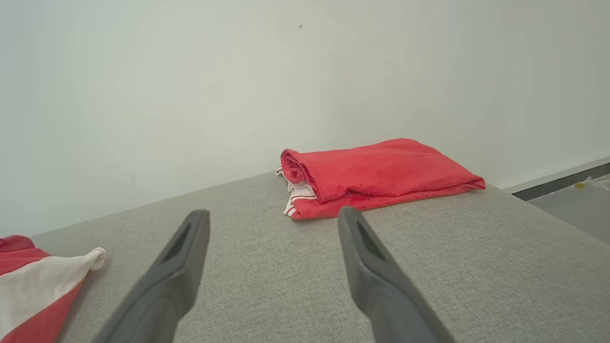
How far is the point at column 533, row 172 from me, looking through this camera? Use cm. Estimated at 84.6 centimetres.
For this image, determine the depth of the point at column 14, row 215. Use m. It's 0.566 metres away.
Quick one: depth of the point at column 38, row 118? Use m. The camera is 0.536 metres from the point at column 38, row 118.
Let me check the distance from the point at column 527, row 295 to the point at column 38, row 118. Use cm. The distance is about 71.6 centimetres.
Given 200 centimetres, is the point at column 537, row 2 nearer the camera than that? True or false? true
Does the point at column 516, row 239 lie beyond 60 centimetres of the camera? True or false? false
